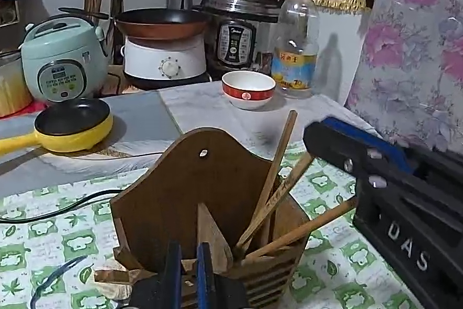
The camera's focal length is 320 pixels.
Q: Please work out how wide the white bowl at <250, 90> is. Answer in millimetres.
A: About 112 mm, judging by the image.
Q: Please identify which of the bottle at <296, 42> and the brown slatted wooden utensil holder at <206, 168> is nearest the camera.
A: The brown slatted wooden utensil holder is closest.
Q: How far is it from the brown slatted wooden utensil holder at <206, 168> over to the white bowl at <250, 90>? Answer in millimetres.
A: That's roughly 455 mm.
